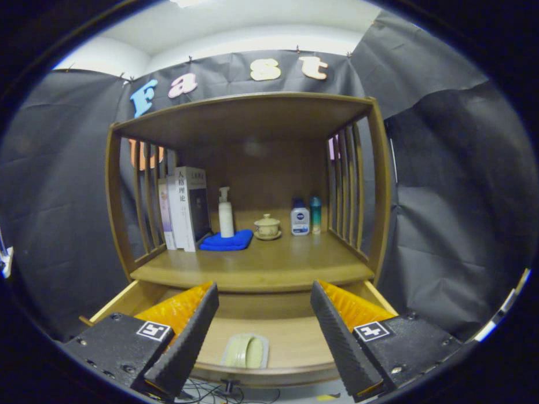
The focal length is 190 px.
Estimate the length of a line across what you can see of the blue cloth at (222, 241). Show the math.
Physical size ~ 15.2 cm
Edge pixels: (200, 245), (251, 238)
Size in the image = sqrt((251 - 200)**2 + (245 - 238)**2) = 51 px
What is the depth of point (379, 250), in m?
0.29
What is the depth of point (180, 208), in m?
0.47
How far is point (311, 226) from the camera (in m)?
0.61
